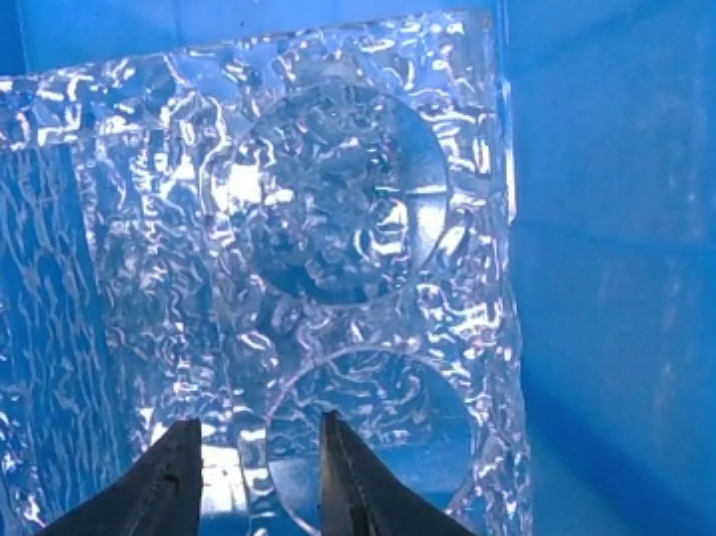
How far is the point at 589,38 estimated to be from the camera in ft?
0.500

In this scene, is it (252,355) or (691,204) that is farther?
(252,355)

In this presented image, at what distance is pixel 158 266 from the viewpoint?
0.140m

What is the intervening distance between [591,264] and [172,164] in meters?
0.082

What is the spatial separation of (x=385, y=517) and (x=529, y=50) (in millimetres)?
130

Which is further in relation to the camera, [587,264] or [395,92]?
[587,264]

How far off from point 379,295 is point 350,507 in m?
0.050

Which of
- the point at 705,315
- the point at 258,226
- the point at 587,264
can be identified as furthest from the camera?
the point at 587,264

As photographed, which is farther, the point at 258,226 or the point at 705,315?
the point at 258,226

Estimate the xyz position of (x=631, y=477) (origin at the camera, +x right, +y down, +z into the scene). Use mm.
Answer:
(49, 38, 143)

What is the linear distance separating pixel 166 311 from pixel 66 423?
0.028m

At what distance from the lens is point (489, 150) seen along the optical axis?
0.136m

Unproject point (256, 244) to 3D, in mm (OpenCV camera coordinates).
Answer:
(-18, -4, 139)

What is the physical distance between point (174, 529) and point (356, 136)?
0.071m

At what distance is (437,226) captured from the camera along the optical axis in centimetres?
13.7

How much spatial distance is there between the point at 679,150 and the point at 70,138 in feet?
0.311

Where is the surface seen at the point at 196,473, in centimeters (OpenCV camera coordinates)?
(-2.7, 3.4, 12.6)

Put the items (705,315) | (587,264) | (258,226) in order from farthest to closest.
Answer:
(587,264)
(258,226)
(705,315)

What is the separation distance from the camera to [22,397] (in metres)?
0.131

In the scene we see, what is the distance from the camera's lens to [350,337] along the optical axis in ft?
0.466

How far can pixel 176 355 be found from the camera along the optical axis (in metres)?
0.145

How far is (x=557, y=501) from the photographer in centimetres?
18.6

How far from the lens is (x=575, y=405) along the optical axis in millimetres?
170
